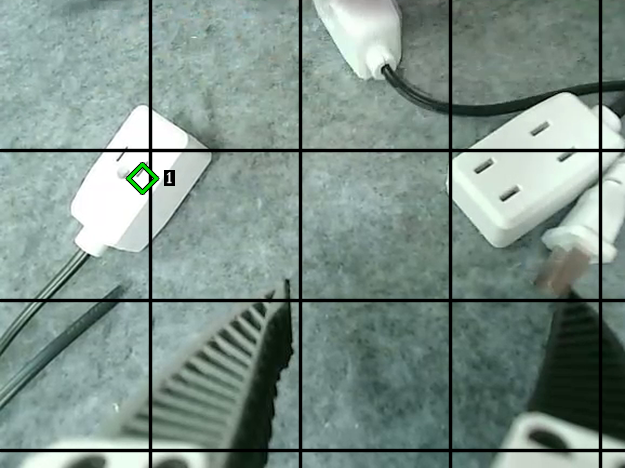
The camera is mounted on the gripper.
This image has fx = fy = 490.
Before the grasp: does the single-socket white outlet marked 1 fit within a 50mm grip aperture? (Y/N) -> Y
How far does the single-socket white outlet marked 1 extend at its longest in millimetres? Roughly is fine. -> 51
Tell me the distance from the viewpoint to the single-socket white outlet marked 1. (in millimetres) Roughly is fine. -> 160
